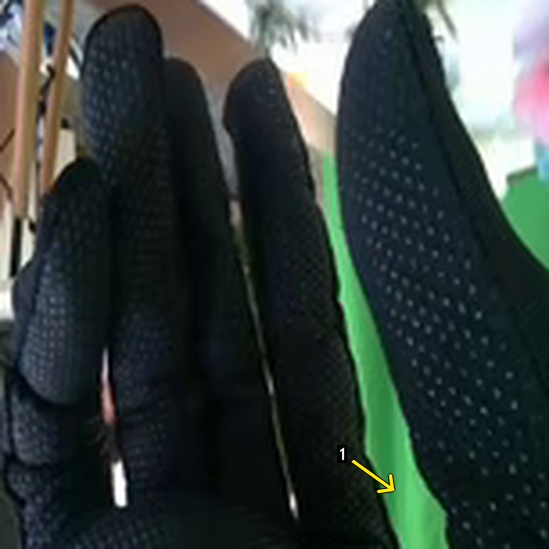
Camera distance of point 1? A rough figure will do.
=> Approximately 1.4 m.
